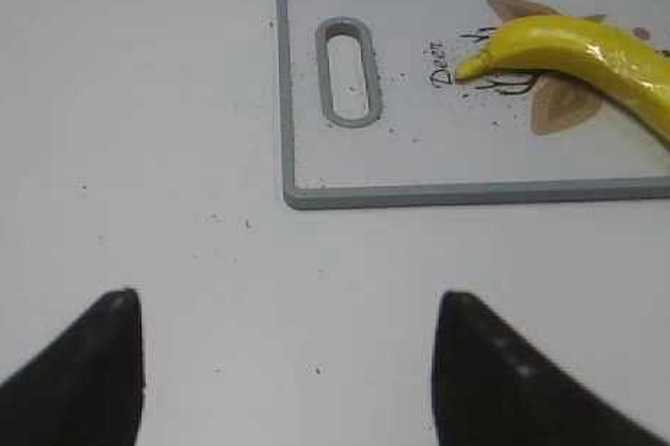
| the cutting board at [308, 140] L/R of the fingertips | Right |
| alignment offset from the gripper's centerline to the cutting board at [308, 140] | Right: 1.7 cm / down: 7.7 cm |
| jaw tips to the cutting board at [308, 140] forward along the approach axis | 32.6 cm |
